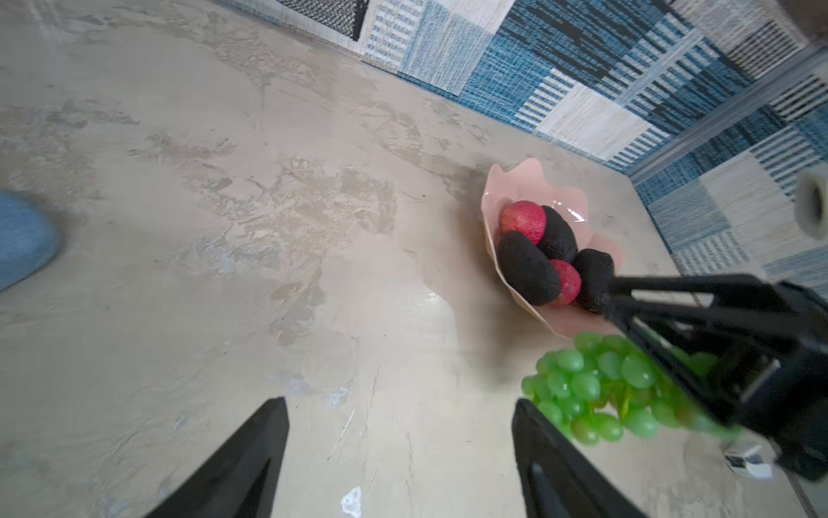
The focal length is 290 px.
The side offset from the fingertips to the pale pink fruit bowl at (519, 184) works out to 6.9 inches to the right.
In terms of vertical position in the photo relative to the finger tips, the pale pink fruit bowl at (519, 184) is further up.
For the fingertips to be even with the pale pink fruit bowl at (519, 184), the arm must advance 13.4 inches.
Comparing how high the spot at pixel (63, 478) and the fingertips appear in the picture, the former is lower.
